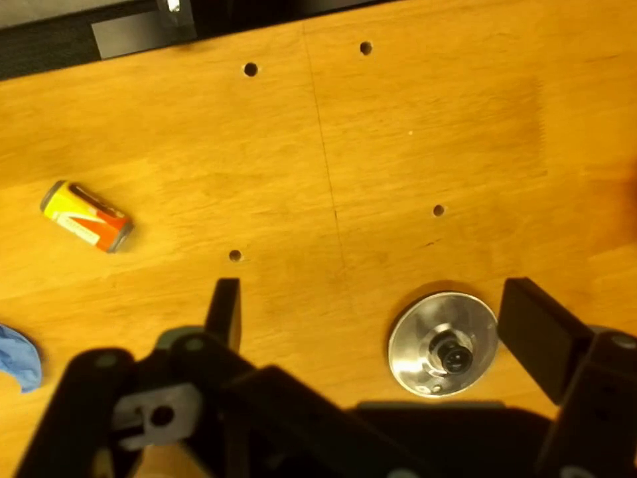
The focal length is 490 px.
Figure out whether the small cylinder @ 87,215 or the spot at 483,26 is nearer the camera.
small cylinder @ 87,215
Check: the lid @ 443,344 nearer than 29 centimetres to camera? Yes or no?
no
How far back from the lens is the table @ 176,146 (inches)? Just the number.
13.2
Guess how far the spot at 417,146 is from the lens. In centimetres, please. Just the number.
36.8
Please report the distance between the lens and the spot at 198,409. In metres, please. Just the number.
0.113
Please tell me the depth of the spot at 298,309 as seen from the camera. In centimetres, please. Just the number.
38.4
